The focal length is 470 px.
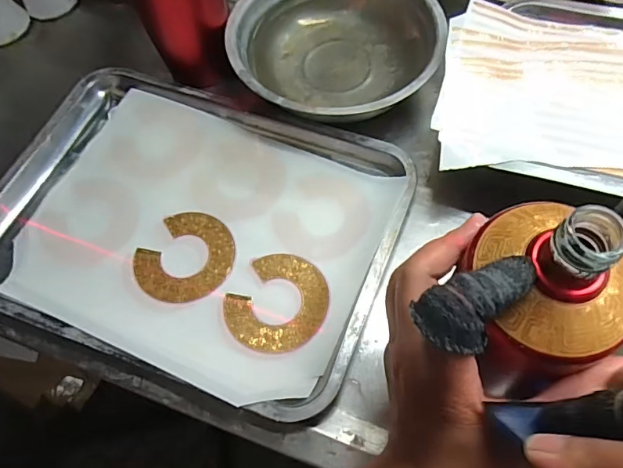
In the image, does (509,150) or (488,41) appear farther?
(488,41)

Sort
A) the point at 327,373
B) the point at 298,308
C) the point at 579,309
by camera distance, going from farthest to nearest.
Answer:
the point at 298,308
the point at 327,373
the point at 579,309

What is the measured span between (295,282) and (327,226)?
6.0 centimetres

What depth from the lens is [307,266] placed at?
398 millimetres

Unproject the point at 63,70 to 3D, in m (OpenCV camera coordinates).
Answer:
(-0.284, -0.186, 0.595)

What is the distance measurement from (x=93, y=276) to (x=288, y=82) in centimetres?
25.6

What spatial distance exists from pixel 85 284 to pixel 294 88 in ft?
0.862

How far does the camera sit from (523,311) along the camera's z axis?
189 millimetres

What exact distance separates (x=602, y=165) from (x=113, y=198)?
0.424 m

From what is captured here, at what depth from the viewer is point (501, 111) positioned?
0.389 m

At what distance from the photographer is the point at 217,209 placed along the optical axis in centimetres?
43.6

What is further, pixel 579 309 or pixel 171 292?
pixel 171 292

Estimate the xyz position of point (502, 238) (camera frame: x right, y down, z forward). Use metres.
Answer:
(0.087, 0.002, 0.207)

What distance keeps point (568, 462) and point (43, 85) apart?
628mm

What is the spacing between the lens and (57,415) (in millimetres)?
981

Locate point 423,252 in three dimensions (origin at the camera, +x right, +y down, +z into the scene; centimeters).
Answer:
(5.5, 1.0, 22.6)

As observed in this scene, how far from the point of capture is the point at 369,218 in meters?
0.409

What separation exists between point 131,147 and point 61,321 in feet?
0.588

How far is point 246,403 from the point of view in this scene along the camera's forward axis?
0.329m

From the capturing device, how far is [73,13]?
59.4 cm

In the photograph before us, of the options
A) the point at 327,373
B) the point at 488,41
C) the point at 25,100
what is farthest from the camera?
the point at 25,100

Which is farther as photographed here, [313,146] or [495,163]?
[313,146]

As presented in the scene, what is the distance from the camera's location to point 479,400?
19.2 cm
